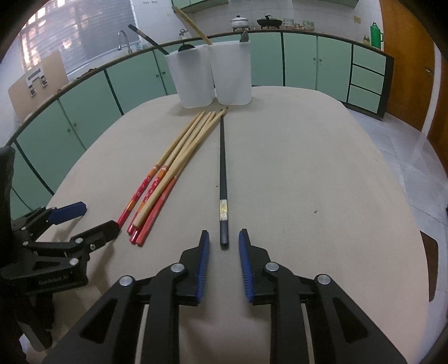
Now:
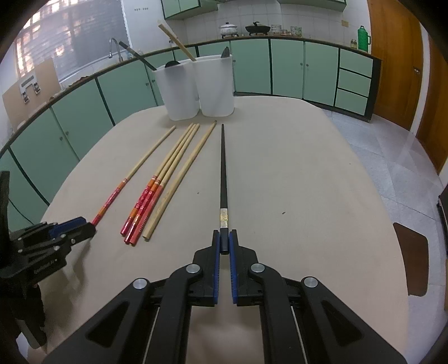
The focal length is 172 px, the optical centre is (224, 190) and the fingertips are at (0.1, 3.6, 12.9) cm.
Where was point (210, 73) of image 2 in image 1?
[228, 58]
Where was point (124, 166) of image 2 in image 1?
[132, 155]
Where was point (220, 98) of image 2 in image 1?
[238, 85]
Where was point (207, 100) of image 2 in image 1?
[224, 88]
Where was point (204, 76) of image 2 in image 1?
[221, 61]
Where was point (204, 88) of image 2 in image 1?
[221, 74]
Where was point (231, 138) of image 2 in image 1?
[248, 126]
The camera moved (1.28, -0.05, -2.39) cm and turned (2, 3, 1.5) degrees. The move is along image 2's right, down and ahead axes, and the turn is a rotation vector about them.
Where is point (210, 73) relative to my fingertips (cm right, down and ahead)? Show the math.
Match in image 1: (228, 58)
Lens distortion: too large to triangulate
Estimated depth ~ 24.6 cm
Right of the camera ~ -2.4 cm
Down from the camera ~ -20.2 cm
From the fingertips = (right, down, depth) - fingertips = (-2.4, -20.2, 24.6) - (0.1, 3.6, 12.9) = (-2.5, -23.8, 11.7) cm
Would the fingertips close on that exact spot? no
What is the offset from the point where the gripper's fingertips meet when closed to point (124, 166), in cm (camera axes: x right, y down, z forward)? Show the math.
Match in image 1: (132, 155)
Lens distortion: too large to triangulate
Estimated depth ~ 25.0 cm
Right of the camera ~ -16.6 cm
Down from the camera ~ -4.0 cm
From the fingertips = (right, down, depth) - fingertips = (-16.6, -4.0, 25.0) - (0.1, 3.6, 12.9) = (-16.7, -7.6, 12.1) cm
Would the fingertips close on that exact spot? no
